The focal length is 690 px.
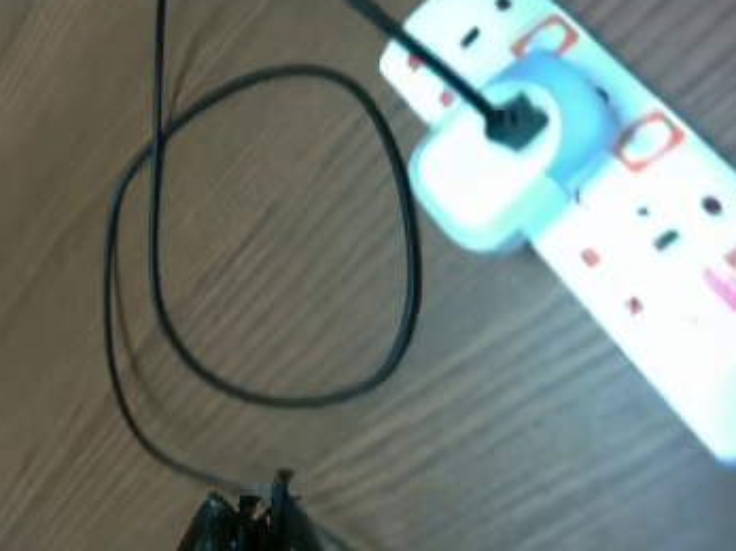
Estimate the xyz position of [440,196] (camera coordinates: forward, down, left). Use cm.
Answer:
(26.0, -2.9, -2.5)

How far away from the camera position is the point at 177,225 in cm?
39.3

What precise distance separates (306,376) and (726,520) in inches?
7.24

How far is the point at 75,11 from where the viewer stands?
0.441m

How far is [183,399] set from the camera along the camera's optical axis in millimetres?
388

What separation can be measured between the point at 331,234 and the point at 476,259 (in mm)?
74

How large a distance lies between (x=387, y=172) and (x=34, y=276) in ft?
0.904

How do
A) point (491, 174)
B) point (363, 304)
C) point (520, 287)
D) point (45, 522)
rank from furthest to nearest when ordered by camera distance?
point (45, 522), point (363, 304), point (520, 287), point (491, 174)

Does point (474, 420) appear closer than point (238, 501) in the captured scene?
Yes

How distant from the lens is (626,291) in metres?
0.259

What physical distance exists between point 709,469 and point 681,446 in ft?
0.038

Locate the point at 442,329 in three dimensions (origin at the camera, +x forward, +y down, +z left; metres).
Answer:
(0.317, 0.024, -0.032)

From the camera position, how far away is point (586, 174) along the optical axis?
0.865 ft

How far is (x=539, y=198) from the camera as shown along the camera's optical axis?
0.798 feet

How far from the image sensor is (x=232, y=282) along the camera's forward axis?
37.3 centimetres

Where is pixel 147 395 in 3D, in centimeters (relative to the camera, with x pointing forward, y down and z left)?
(40.2, 7.3, 13.4)

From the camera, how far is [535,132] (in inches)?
9.36

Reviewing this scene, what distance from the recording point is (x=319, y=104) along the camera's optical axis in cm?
34.9

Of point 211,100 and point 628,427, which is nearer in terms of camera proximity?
point 628,427

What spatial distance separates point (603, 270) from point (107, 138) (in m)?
0.310

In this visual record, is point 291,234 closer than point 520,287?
No

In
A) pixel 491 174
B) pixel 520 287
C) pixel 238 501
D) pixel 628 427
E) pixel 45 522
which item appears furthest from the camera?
pixel 45 522

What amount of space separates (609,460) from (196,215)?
243mm
